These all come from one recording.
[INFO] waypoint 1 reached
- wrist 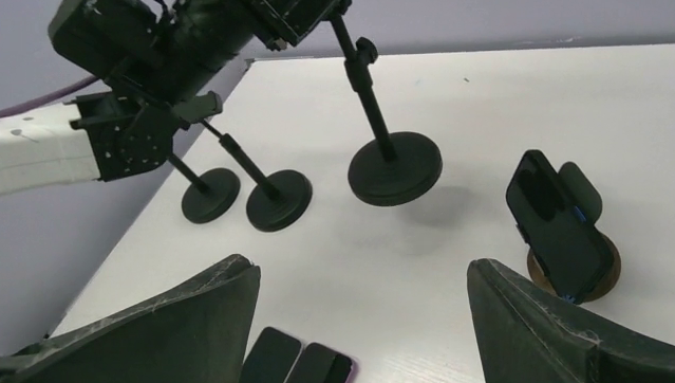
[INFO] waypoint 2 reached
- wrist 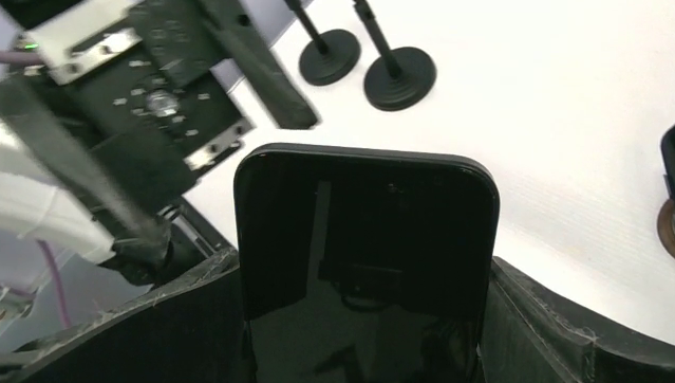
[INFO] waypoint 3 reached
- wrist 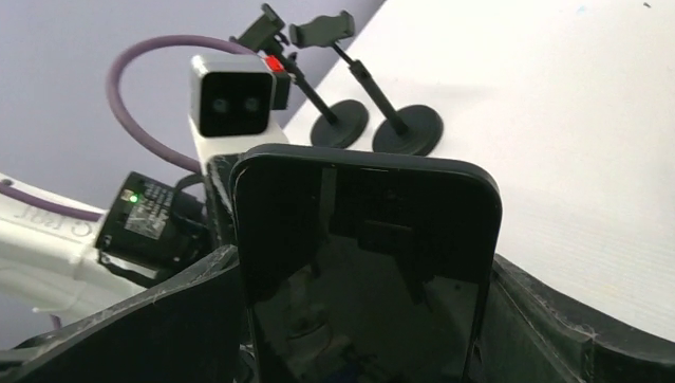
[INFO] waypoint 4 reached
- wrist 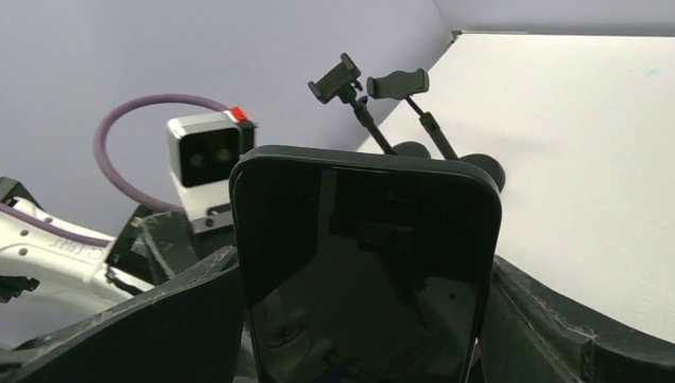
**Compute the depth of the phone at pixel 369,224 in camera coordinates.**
about 0.118 meters

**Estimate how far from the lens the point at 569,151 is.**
about 0.621 meters

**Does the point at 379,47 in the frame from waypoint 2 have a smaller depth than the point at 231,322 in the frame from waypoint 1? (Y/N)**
N

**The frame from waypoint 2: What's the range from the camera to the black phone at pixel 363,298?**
about 0.127 meters

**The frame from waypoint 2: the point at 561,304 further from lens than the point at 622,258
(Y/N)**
N

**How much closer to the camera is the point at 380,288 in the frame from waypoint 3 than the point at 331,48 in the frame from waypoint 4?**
0.785 meters

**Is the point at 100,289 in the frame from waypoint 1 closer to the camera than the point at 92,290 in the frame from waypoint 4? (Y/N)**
N

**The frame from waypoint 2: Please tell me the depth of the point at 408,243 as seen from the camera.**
about 0.119 meters

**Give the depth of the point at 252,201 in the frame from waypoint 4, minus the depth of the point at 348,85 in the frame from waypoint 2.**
-0.617 meters

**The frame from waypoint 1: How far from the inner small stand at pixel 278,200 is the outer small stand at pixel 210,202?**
about 0.140 meters

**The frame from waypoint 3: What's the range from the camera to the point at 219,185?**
about 0.247 meters

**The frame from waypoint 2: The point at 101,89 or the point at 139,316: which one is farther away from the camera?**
the point at 101,89

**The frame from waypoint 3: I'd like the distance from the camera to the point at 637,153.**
about 0.461 meters

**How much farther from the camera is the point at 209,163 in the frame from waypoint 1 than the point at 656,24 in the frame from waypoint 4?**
0.218 meters

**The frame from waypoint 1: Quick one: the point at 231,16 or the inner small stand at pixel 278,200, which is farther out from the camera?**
the inner small stand at pixel 278,200

